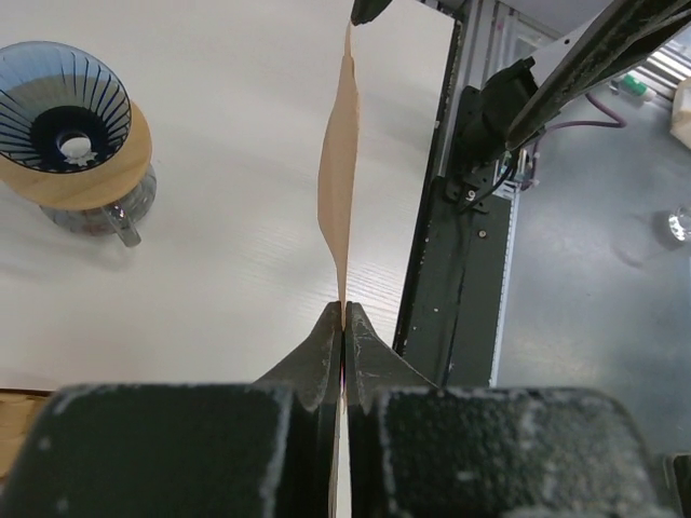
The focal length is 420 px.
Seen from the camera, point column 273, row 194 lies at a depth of 499 mm.
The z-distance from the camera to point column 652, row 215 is 685 mm.
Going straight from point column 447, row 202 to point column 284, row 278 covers 245 mm.
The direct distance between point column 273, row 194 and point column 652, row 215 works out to 616 mm.
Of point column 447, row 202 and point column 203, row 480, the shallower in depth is point column 203, row 480.
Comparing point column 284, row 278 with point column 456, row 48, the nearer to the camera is point column 284, row 278.
